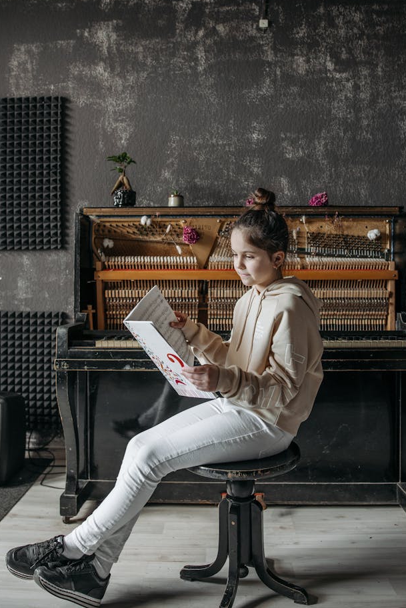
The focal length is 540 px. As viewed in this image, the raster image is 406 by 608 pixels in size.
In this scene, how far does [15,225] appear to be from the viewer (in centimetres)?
409

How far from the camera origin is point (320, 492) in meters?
3.21

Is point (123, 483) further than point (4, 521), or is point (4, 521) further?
point (4, 521)

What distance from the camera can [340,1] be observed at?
3.80m

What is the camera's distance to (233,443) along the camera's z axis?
2.05m

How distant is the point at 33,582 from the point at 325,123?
3.34 meters

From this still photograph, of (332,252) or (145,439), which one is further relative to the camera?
(332,252)

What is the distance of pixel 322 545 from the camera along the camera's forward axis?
9.26ft

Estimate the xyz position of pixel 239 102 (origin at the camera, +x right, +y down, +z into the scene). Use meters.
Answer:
(0.26, -1.48, 3.90)

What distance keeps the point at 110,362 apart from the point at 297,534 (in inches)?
53.5

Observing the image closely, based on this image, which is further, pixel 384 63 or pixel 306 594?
pixel 384 63

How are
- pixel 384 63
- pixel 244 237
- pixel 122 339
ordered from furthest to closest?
1. pixel 384 63
2. pixel 122 339
3. pixel 244 237

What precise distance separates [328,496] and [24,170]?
3098 millimetres

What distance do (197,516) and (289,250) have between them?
166 centimetres

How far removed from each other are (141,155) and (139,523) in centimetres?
248

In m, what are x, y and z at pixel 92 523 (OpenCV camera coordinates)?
(-0.43, 0.85, 2.15)

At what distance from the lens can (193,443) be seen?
2.06 meters

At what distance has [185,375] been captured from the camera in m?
1.86

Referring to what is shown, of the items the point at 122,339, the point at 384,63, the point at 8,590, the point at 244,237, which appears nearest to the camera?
the point at 244,237

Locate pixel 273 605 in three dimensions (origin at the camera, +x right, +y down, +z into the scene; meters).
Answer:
(0.30, 1.27, 2.33)

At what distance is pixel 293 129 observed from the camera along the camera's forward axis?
12.8 feet

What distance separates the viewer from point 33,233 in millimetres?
4087

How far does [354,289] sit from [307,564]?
5.10 feet
